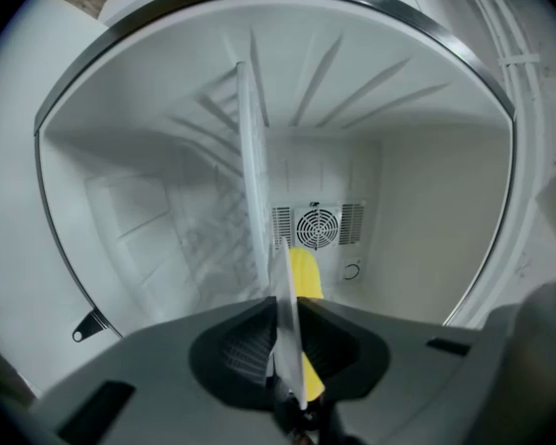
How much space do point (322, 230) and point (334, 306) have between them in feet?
0.658

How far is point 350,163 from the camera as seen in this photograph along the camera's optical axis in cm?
23.7

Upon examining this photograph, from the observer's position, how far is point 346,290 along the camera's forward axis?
32.4 cm

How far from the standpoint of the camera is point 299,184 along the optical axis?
0.829 ft

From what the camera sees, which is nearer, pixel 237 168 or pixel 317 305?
pixel 317 305

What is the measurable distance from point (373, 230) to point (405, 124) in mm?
211

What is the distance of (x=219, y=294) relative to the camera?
1.092ft

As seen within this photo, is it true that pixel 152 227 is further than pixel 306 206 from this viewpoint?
No

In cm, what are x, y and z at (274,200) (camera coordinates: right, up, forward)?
(-0.6, 3.9, 26.3)

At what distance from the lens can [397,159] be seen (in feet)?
0.635

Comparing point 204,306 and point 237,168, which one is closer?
point 237,168

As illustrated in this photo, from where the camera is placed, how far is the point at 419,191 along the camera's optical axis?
0.162 metres

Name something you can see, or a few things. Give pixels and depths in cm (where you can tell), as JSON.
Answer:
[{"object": "fan", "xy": [316, 228], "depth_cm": 27.1}, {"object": "thin pale sheet", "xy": [254, 169], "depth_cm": 8.2}, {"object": "corn", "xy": [306, 274]}]

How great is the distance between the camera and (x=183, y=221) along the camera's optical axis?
25.5 centimetres

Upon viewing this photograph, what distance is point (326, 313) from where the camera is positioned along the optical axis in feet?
0.244

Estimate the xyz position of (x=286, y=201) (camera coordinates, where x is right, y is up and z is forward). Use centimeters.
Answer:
(1.5, 3.8, 26.3)

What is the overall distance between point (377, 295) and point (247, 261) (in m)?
0.292

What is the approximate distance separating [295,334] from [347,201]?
0.791ft
